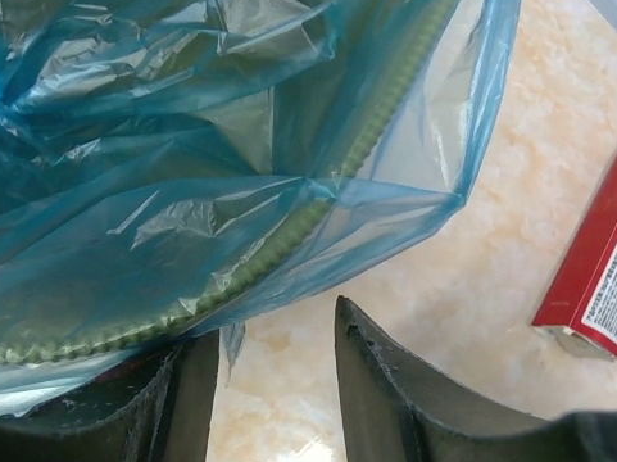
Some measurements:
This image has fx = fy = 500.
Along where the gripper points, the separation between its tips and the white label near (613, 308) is 11.3 centimetres.
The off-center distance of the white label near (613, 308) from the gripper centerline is 23.8 centimetres to the right.
